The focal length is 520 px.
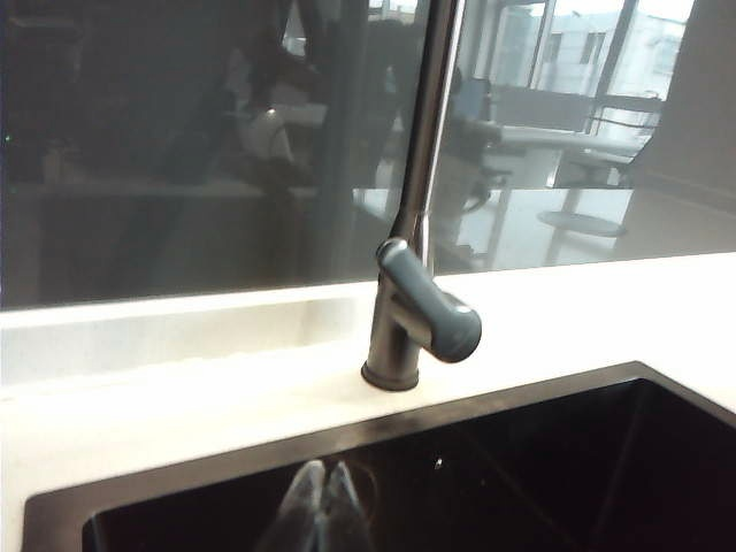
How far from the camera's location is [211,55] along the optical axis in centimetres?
35.4

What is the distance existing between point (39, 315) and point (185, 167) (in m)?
0.137

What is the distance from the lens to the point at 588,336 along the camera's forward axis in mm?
564

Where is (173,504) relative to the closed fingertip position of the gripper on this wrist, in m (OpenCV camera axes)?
(-0.100, 0.083, 0.184)

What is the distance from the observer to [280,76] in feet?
1.253

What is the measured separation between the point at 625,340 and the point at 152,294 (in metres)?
0.468

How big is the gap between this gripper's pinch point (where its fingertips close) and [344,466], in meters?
0.252

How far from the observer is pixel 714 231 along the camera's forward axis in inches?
29.62

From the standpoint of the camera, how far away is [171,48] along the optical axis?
1.120 ft

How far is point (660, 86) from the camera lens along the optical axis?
0.593 meters

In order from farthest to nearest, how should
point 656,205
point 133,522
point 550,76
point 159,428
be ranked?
point 656,205
point 550,76
point 159,428
point 133,522

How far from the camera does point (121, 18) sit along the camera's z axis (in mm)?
322

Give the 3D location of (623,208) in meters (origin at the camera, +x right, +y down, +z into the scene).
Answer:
(0.300, -0.084, 0.639)

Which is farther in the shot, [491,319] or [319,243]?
[491,319]

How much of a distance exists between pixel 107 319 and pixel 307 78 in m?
0.224

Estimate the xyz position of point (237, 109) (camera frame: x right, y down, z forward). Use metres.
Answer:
(-0.101, -0.120, 0.375)

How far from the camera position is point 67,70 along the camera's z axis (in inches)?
12.52

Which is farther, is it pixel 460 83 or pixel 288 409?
pixel 460 83

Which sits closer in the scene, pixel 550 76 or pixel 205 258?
pixel 205 258

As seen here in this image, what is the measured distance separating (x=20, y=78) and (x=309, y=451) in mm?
282

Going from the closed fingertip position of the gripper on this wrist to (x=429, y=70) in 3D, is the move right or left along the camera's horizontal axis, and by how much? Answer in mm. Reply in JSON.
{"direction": "right", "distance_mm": 43}

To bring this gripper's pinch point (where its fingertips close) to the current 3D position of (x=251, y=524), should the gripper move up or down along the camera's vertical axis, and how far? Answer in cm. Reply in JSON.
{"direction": "down", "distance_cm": 10.6}

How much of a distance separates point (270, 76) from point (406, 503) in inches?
12.62

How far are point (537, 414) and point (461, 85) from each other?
0.947 feet

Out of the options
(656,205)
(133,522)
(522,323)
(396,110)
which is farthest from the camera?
(656,205)

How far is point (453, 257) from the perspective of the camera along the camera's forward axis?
533 mm

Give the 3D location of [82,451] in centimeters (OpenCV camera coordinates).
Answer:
(-17.2, 10.1, 30.5)
